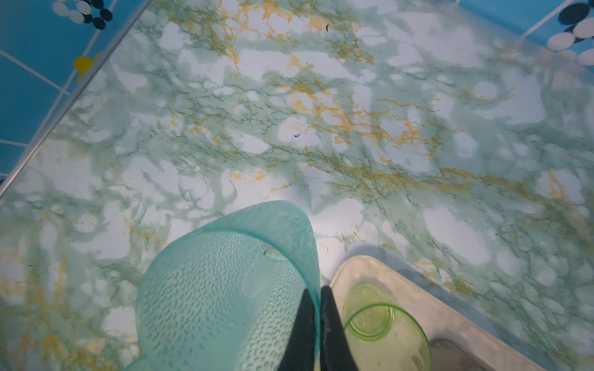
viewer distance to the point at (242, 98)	298 mm.
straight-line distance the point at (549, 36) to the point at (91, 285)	694 mm.
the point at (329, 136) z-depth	280 mm.
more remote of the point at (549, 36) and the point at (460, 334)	The point at (549, 36).
